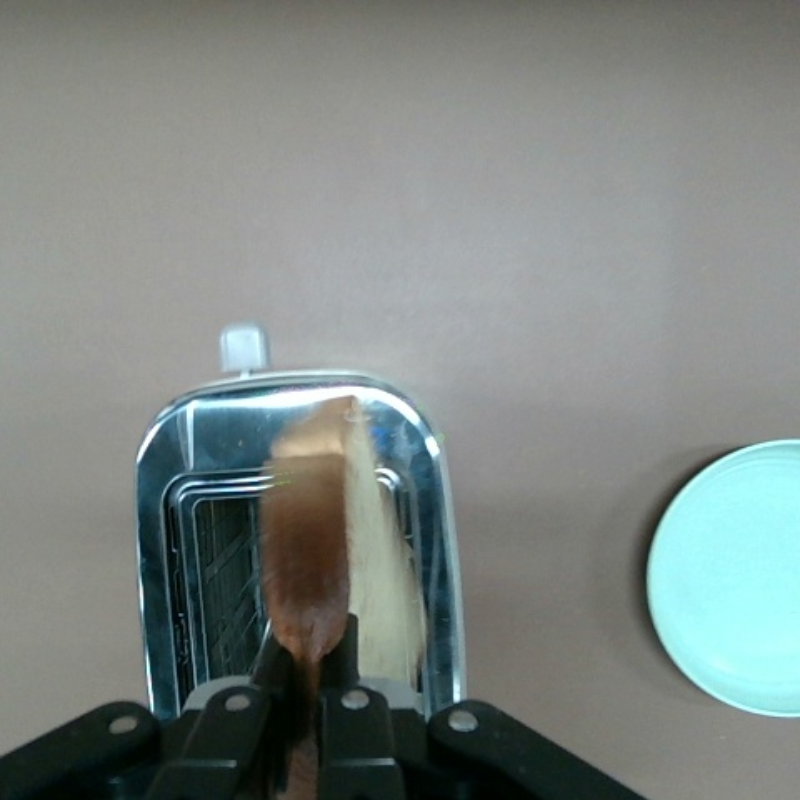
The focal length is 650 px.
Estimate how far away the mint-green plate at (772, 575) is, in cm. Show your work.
Real size ≈ 19.5 cm
Edge pixels: (762, 444), (762, 714)
Size in pixels = 714 - 444 = 270 px
Depth = focal length × real size / size in pixels = 650 × 19.5 / 270 = 46.9 cm
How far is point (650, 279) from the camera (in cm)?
47.0
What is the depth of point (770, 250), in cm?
46.5
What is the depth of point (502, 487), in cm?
48.0
